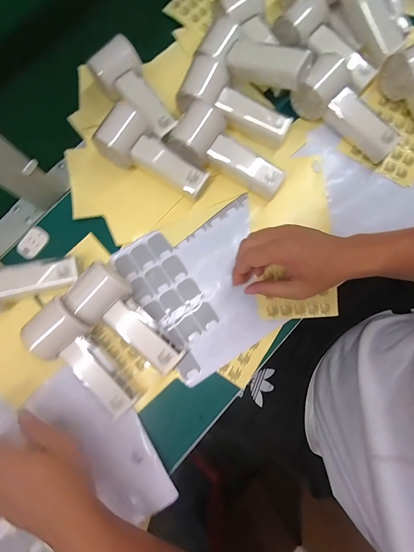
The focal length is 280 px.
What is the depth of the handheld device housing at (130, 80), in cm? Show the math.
Edges: (103, 46), (165, 134)
Real span: about 14.8 cm
Apparent span = sqrt((165 - 103)^2 + (134 - 46)^2) = 108 px
Depth = focal length * real span / apparent span = 280 * 14.8 / 108 = 38.4 cm
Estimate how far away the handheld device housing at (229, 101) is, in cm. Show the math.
Edges: (184, 78), (290, 125)
Real span: about 15.5 cm
Apparent span = sqrt((290 - 184)^2 + (125 - 78)^2) = 116 px
Depth = focal length * real span / apparent span = 280 * 15.5 / 116 = 37.4 cm
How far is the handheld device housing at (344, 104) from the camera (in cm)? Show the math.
Edges: (303, 74), (399, 138)
Real span: about 15.4 cm
Apparent span = sqrt((399 - 303)^2 + (138 - 74)^2) = 115 px
Depth = focal length * real span / apparent span = 280 * 15.4 / 115 = 37.5 cm
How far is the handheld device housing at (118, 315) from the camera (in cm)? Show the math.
Edges: (78, 278), (177, 364)
Real span: about 15.6 cm
Apparent span = sqrt((177 - 78)^2 + (364 - 278)^2) = 131 px
Depth = focal length * real span / apparent span = 280 * 15.6 / 131 = 33.3 cm
